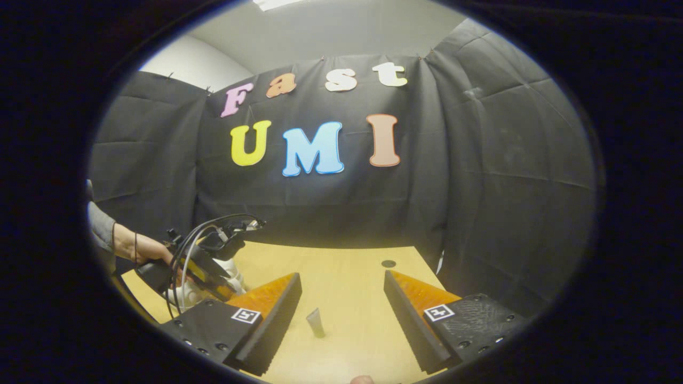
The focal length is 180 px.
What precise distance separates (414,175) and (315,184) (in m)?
0.509

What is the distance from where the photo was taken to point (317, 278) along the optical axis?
20.08 inches

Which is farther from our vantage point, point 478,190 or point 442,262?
point 442,262

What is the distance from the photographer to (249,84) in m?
0.909

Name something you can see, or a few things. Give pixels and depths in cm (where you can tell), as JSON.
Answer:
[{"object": "suitcase", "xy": [184, 294]}, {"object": "small tube", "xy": [316, 322], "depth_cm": 22.6}]

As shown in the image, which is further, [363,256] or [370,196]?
[370,196]

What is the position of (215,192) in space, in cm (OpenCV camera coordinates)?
(-88.5, -2.8, 96.4)

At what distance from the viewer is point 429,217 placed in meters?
0.803

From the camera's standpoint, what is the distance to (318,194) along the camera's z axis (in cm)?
87.0

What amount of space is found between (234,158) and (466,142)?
131.4 centimetres

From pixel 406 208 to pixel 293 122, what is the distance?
818mm

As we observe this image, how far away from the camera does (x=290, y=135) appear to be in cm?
87.5

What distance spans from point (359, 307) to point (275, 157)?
0.896 m

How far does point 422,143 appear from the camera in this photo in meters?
0.770

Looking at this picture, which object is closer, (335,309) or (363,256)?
(335,309)

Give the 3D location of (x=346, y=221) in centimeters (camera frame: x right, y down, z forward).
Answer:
(2.0, 14.3, 86.6)

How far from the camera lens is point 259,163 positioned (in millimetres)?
912

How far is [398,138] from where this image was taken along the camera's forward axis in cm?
79.4
